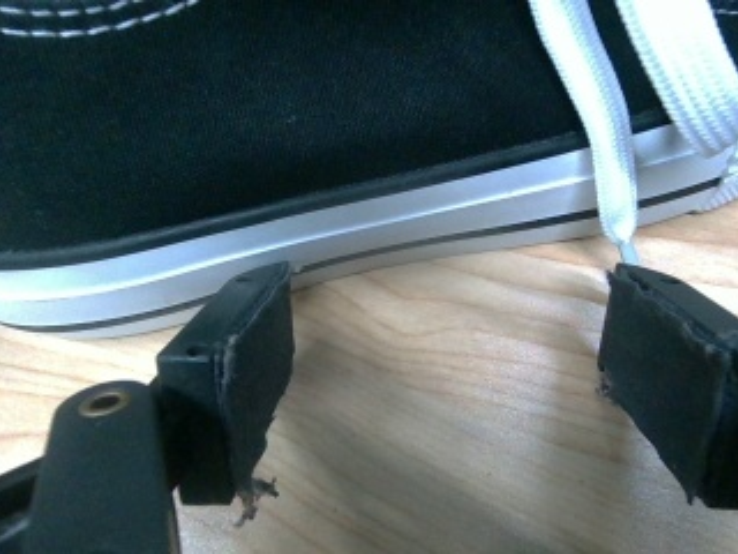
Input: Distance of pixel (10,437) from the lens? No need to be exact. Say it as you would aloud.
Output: Eleven centimetres
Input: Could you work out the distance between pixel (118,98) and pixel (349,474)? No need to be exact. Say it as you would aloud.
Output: Eight centimetres
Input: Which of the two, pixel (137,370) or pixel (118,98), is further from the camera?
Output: Pixel (137,370)
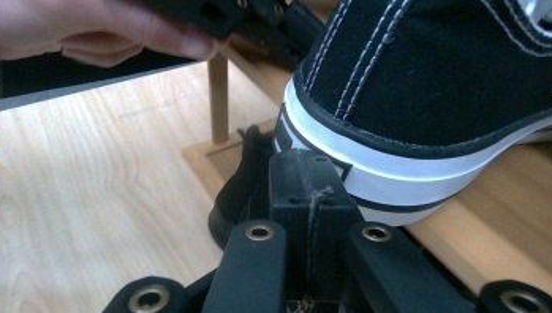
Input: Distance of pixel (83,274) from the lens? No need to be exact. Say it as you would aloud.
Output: Twenty-nine centimetres
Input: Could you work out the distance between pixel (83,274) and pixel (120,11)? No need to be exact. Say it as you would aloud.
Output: Twenty-four centimetres
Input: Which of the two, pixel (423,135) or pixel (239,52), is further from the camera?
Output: Pixel (239,52)
